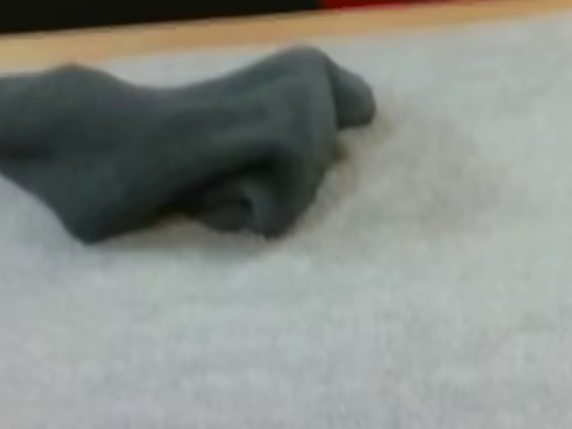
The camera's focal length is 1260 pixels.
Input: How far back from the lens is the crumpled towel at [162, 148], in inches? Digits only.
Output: 23.4
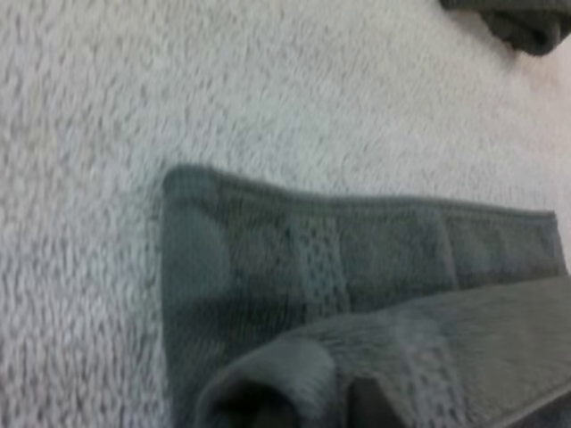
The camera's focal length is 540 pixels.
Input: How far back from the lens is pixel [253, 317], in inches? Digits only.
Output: 4.9
